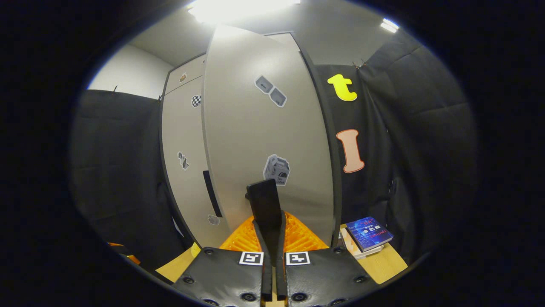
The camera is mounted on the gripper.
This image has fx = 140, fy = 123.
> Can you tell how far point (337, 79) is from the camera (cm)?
81 centimetres
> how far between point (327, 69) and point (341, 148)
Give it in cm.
73 centimetres
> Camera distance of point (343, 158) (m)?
0.81 metres
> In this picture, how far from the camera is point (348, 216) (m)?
0.83 metres
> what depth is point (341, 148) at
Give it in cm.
81 centimetres
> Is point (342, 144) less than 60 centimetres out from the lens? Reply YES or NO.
NO
